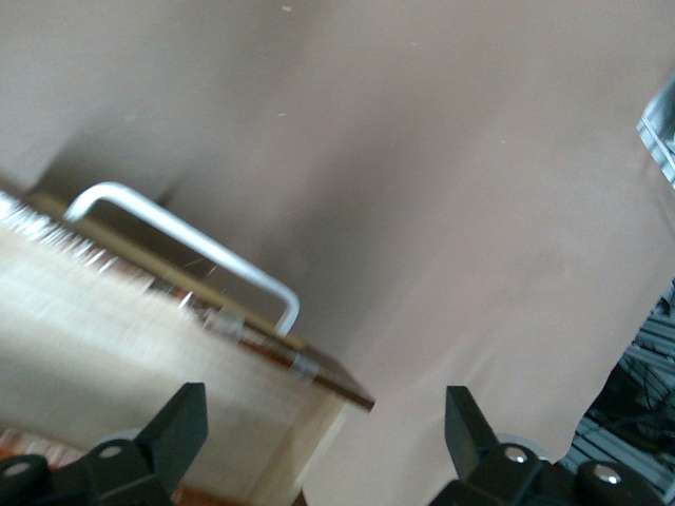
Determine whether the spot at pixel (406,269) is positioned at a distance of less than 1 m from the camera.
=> Yes
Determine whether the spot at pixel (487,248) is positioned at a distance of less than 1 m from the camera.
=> Yes
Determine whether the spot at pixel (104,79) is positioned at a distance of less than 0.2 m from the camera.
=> No
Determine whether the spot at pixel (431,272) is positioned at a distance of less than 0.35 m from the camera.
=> No
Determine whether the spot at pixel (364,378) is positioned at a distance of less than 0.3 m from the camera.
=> No
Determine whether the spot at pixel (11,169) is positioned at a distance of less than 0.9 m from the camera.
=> Yes
